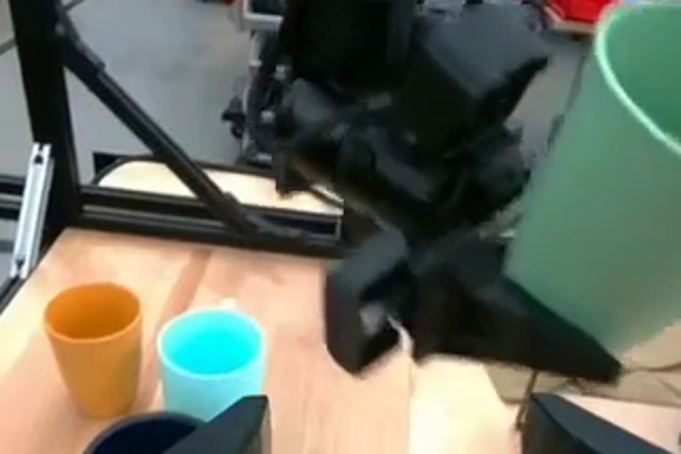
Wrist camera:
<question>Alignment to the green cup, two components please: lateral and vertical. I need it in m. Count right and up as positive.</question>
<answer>[0.079, 0.028]</answer>
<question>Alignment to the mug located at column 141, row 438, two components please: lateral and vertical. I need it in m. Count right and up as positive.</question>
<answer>[-0.145, -0.205]</answer>
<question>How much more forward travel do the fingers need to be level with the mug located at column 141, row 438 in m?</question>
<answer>0.328</answer>
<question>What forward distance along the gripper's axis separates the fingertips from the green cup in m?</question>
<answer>0.085</answer>
